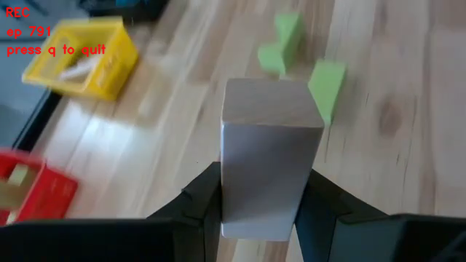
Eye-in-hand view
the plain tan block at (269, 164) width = 3 cm
